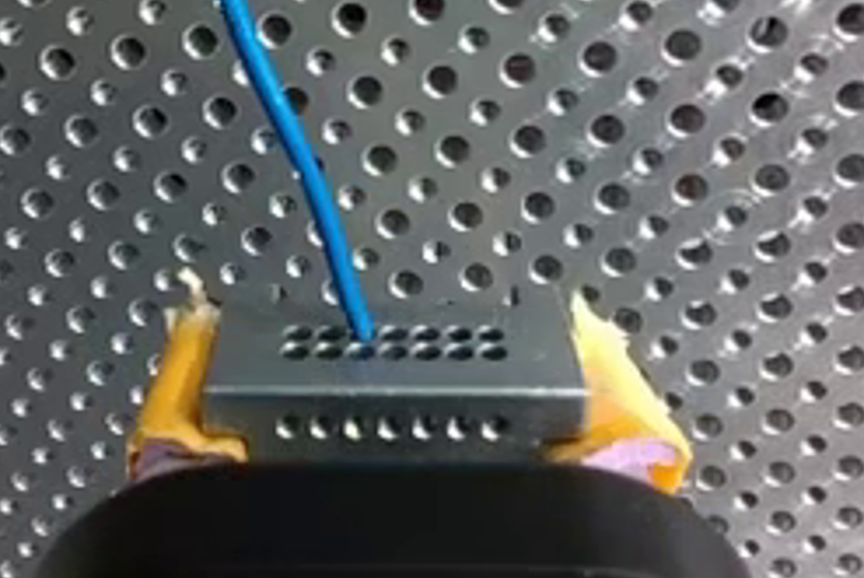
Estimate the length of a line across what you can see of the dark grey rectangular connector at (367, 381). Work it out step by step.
Real size ≈ 4.0 cm
Edge pixels: (207, 385), (581, 376)
Size in pixels = √((581 − 207)² + (385 − 376)²) = 374 px
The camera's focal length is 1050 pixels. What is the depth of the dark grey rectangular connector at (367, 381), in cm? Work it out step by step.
Depth = focal length × real size / size in pixels = 1050 × 4.0 / 374 = 11.2 cm
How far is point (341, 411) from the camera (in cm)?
11.3
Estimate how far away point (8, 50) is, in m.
0.281
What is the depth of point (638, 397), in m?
0.119
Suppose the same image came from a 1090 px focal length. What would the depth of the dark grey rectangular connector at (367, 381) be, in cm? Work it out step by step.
Depth = focal length × real size / size in pixels = 1090 × 4.0 / 374 = 11.7 cm
